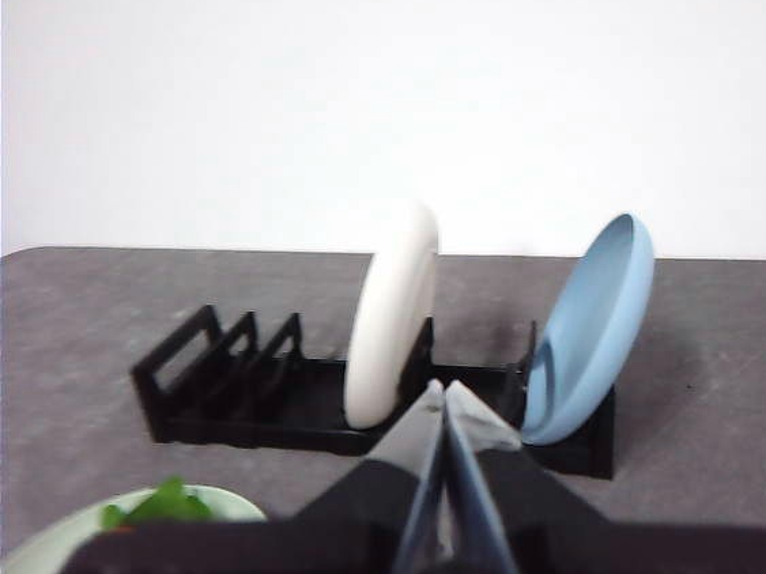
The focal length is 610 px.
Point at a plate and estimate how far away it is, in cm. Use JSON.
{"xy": [563, 404], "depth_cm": 40.9}
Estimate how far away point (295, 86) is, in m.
0.78
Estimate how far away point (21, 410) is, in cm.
58.6
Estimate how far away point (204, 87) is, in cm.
80.4
